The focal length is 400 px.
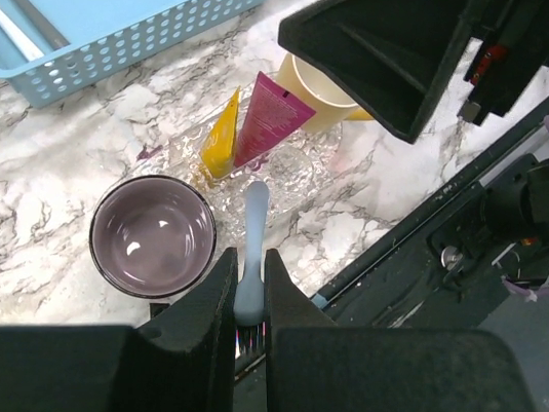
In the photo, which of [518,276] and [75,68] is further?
[518,276]

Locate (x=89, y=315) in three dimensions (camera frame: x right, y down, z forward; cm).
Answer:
(-16.2, 9.6, 34.8)

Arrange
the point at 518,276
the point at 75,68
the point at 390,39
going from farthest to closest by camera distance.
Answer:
1. the point at 518,276
2. the point at 75,68
3. the point at 390,39

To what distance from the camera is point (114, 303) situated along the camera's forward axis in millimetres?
355

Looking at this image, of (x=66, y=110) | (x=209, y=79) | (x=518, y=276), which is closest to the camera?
(x=66, y=110)

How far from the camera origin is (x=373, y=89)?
0.166 meters

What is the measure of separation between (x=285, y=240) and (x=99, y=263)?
189mm

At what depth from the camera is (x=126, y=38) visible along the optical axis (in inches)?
13.36

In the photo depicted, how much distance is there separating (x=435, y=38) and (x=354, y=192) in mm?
306

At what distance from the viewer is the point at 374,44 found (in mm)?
152

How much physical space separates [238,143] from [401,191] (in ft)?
0.684

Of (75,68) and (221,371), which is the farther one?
(75,68)

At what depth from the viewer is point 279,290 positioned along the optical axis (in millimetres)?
102

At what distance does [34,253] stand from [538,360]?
1.801ft

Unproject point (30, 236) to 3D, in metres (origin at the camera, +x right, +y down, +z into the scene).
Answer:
(-0.213, 0.027, 0.346)

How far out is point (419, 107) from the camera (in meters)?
0.153

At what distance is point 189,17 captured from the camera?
376 mm

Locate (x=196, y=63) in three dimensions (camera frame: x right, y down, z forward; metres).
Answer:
(-0.081, -0.148, 0.415)

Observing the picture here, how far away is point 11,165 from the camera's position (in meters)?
0.351

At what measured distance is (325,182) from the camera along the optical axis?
43.3 centimetres

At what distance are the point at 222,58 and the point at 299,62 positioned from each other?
0.372ft

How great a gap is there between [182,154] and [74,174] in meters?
0.099

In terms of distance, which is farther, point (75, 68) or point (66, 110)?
point (66, 110)
